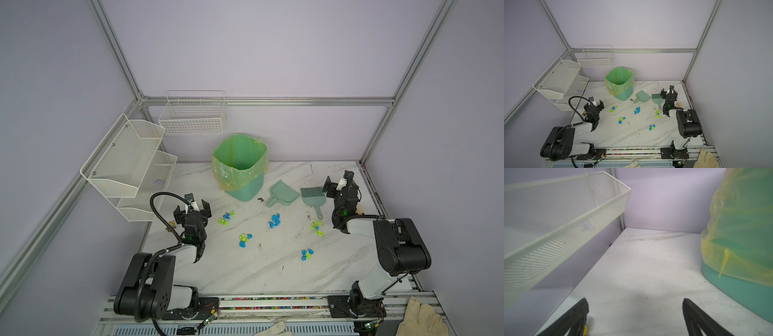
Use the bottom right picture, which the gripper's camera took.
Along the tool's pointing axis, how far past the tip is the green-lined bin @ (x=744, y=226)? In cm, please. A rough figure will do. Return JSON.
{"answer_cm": 6}

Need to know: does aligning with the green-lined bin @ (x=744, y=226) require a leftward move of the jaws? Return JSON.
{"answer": false}

